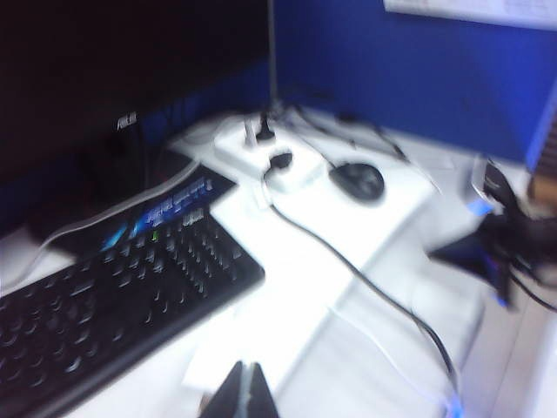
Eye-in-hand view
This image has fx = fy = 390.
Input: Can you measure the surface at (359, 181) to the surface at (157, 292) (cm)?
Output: 31.9 cm
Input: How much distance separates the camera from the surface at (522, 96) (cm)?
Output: 68.7 cm
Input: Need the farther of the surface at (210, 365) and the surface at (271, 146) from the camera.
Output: The surface at (271, 146)
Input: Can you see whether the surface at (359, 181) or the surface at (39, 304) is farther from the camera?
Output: The surface at (359, 181)
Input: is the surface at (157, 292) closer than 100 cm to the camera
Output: Yep
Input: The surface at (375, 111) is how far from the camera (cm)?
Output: 86.0 cm
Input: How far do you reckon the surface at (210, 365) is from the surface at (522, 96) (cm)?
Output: 66.7 cm
